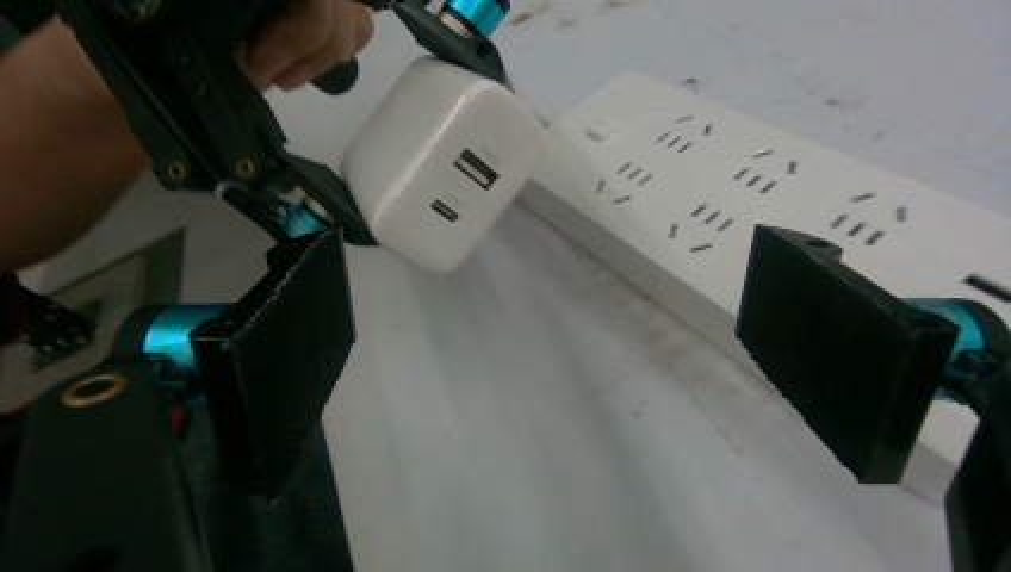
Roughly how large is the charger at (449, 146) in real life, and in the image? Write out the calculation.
Physical size ≈ 5.1 cm
Edges: (376, 242), (499, 83)
Apparent size = √((499 - 376)² + (242 - 83)²) = 201 px
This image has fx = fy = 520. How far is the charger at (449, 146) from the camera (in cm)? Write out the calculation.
Distance from the camera = focal length × physical size / apparent size = 520 × 5.1 / 201 = 13.2 cm
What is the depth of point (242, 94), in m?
0.155
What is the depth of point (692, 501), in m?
0.174
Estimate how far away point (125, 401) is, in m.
0.064
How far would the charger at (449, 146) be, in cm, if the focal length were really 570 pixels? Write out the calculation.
Distance from the camera = focal length × physical size / apparent size = 570 × 5.1 / 201 = 14.5 cm
